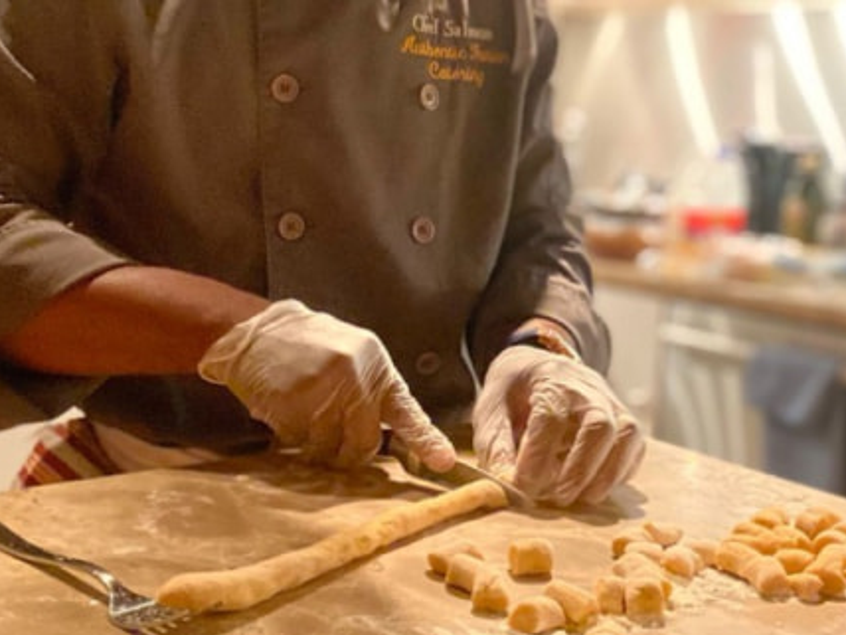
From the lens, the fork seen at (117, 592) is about 4.8 feet away.
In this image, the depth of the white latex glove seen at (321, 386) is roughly 5.4 feet.
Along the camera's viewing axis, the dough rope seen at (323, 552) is 5.0 feet out.
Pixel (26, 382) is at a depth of 5.6 feet.
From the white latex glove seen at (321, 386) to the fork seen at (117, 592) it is 0.9 feet.
